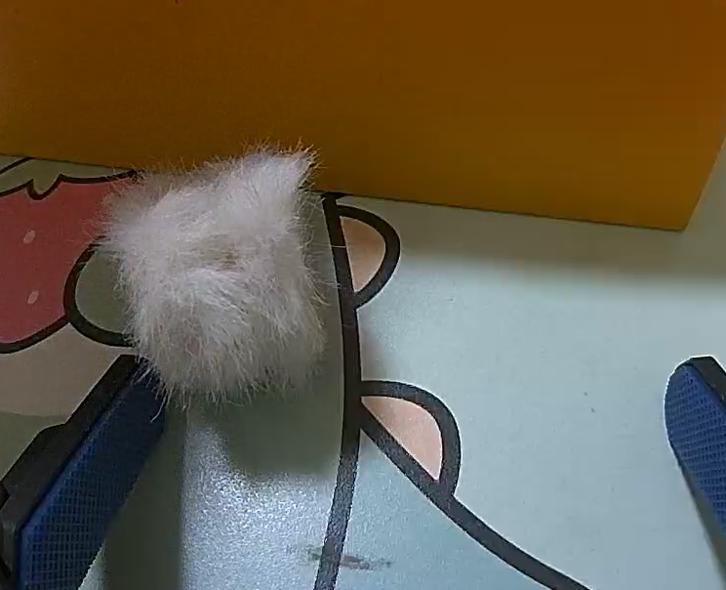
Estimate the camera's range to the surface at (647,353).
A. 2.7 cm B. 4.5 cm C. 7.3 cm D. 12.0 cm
D
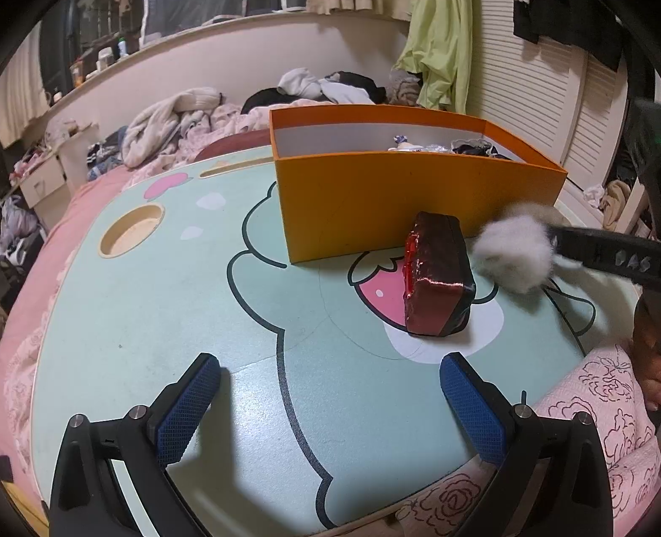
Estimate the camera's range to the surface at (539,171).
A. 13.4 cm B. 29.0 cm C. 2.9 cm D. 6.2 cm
A
